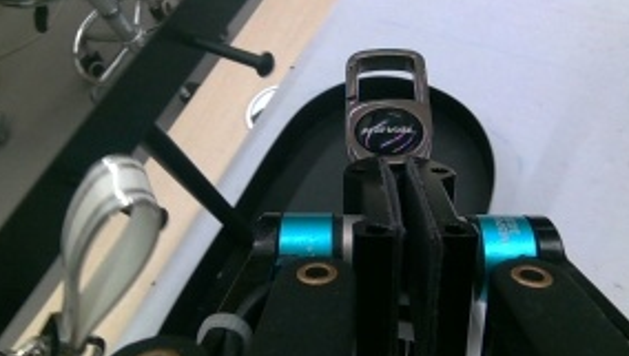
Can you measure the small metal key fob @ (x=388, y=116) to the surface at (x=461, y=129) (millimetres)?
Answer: About 219 mm.
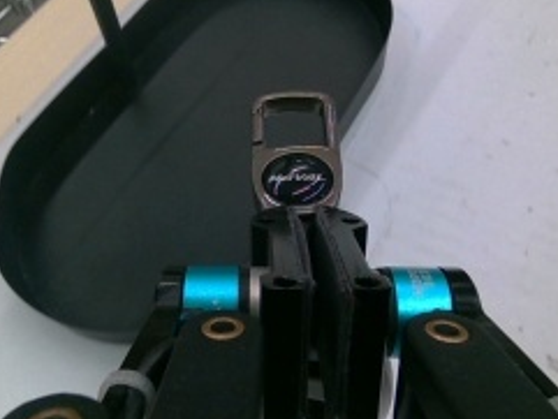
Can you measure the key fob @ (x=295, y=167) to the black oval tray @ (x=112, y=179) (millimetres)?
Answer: About 186 mm.
